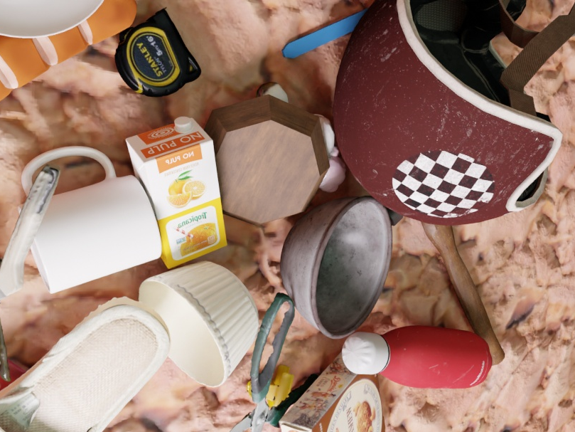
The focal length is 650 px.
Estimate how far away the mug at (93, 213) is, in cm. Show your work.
Edge pixels: (62, 147), (105, 276)
Actual size across the view ≈ 11.1 cm
Apparent size = √((105 − 62)² + (276 − 147)²) = 136 px
Distance from the camera = focal length × actual size / apparent size = 650 × 11.1 / 136 = 53.1 cm
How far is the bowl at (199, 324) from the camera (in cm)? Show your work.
Edge pixels: (164, 272), (223, 382)
Actual size across the view ≈ 11.5 cm
Apparent size = √((223 − 164)² + (382 − 272)²) = 125 px
Distance from the camera = focal length × actual size / apparent size = 650 × 11.5 / 125 = 59.8 cm
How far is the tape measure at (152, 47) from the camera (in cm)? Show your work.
Edge pixels: (133, 26), (173, 93)
Actual size across the view ≈ 6.5 cm
Apparent size = √((173 − 133)² + (93 − 26)²) = 78 px
Distance from the camera = focal length × actual size / apparent size = 650 × 6.5 / 78 = 54.2 cm
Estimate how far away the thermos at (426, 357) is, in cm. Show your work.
Edge pixels: (341, 358), (492, 358)
Actual size across the view ≈ 17.4 cm
Apparent size = 492 − 341 = 151 px
Distance from the camera = focal length × actual size / apparent size = 650 × 17.4 / 151 = 74.9 cm
